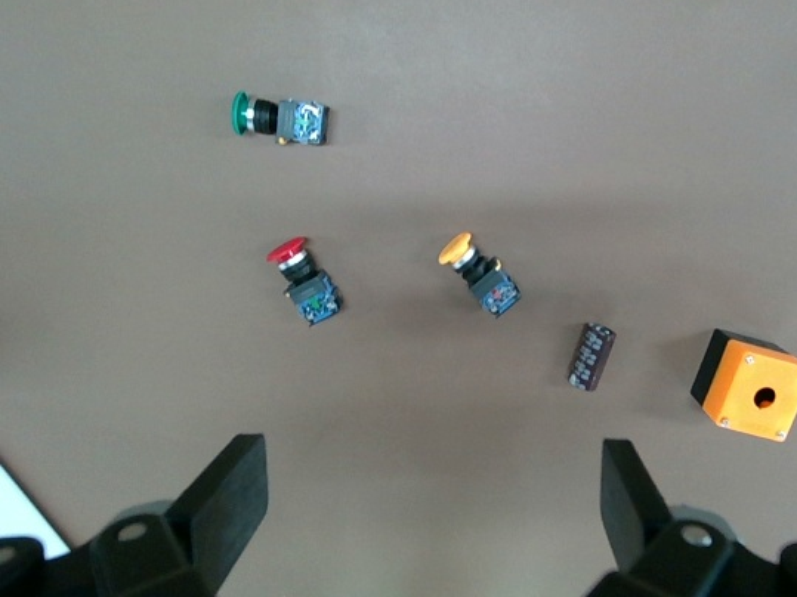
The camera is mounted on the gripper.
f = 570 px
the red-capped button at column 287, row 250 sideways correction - left: 16 cm
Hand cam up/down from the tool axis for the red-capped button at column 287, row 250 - up
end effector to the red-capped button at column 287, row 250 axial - 36 cm
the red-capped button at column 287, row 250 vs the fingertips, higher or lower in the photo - higher
